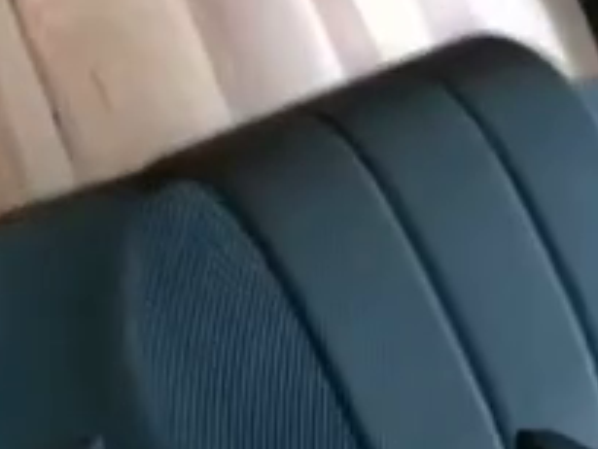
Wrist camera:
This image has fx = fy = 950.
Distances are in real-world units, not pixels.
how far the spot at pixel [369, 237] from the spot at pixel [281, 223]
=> 0.015 m
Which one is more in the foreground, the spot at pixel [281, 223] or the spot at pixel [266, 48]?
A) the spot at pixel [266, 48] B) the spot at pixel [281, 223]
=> B
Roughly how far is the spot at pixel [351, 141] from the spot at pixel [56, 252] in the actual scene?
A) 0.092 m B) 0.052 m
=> B
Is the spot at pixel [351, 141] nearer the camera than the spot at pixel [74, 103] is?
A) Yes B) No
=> A
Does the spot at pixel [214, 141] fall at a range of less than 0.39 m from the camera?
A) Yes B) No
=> A
